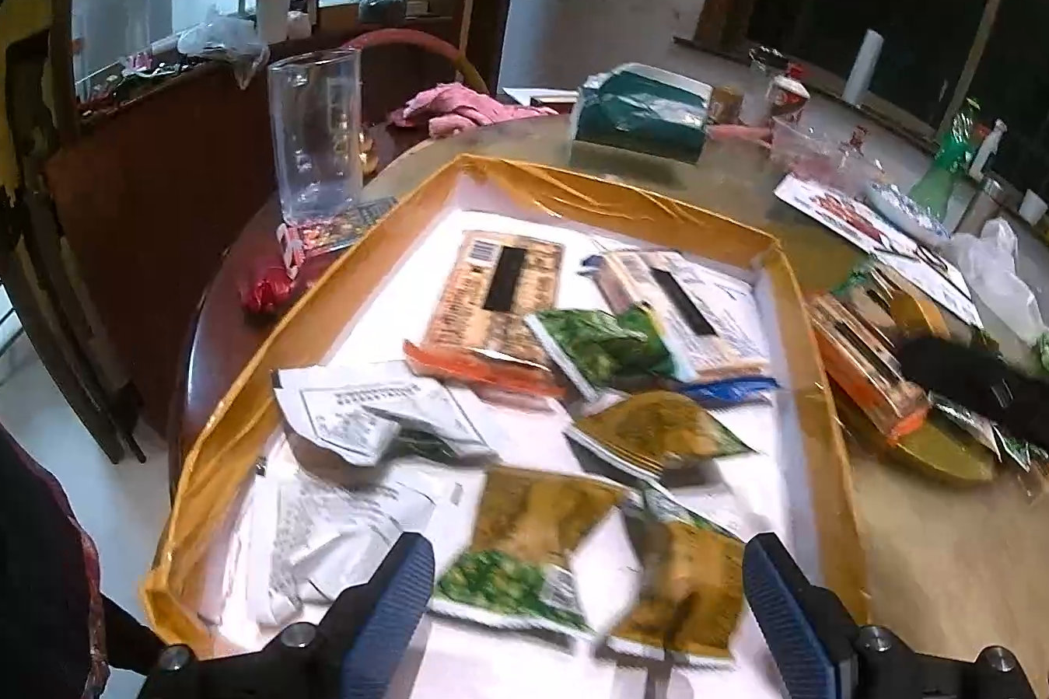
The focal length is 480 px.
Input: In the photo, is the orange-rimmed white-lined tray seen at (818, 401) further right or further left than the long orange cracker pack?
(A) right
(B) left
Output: A
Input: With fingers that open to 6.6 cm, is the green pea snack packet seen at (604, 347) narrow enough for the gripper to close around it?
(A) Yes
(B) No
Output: A
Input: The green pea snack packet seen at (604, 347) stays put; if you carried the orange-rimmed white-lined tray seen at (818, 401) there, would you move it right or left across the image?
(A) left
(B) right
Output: A
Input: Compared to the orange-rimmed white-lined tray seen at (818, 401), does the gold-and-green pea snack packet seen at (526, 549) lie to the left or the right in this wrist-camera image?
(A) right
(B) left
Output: B
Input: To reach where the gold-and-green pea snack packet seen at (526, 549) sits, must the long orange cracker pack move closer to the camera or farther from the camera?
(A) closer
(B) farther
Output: A
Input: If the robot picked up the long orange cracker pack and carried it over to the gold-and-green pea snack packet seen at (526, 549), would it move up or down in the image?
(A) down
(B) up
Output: A
